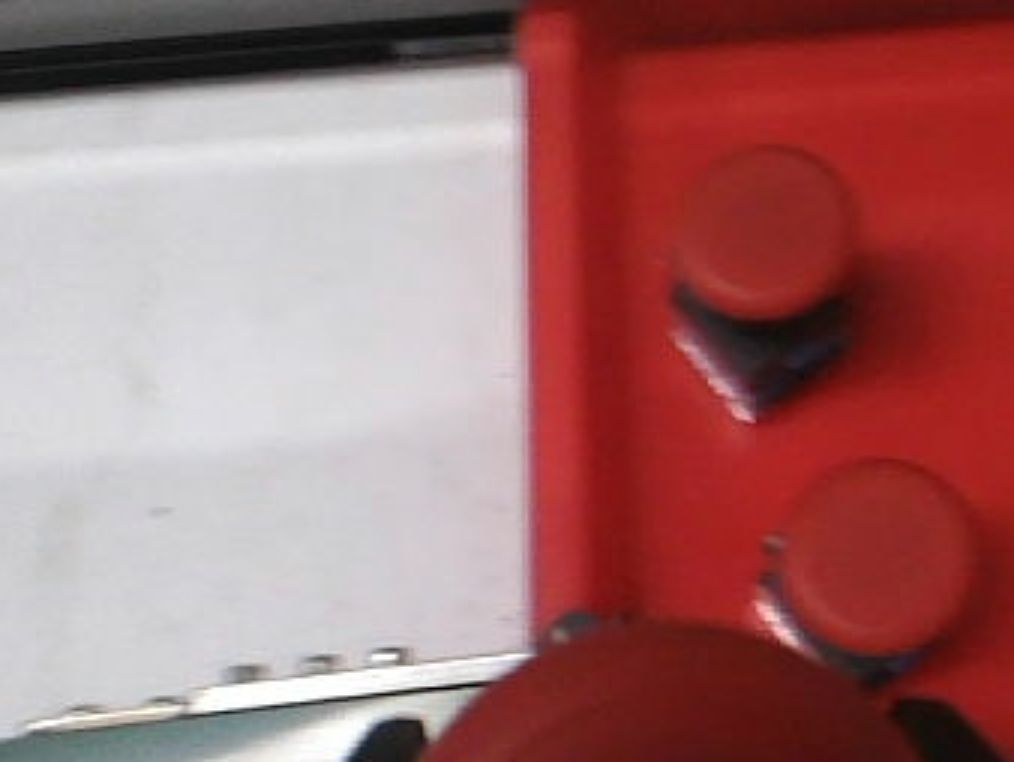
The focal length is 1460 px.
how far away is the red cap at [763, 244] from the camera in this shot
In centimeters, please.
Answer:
29.6 centimeters.
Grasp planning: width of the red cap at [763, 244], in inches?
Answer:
1.4 inches.
